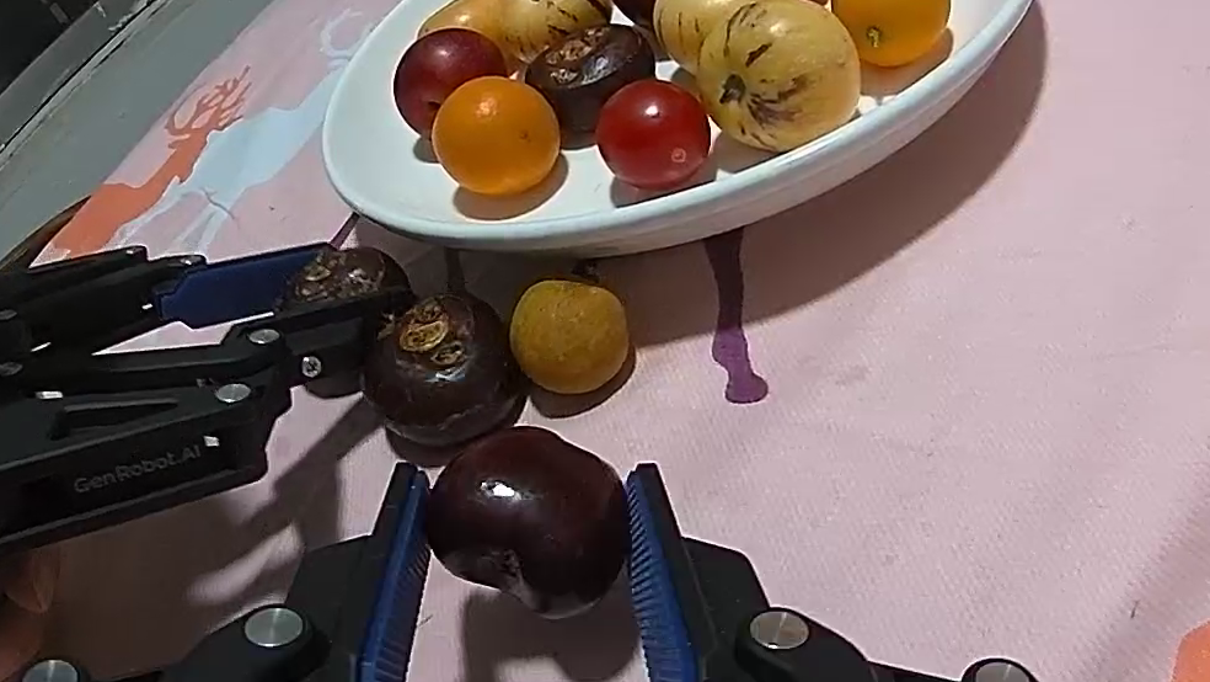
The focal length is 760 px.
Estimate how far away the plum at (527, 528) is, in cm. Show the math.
True span ≈ 2.6 cm
Endpoints: (500, 591), (566, 441)
Span in the image = √((566 − 500)² + (591 − 441)²) = 164 px
Depth = focal length × true span / span in the image = 760 × 2.6 / 164 = 12.0 cm
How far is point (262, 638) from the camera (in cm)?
7.5
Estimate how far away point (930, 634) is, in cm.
10.4
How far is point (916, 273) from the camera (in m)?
0.154
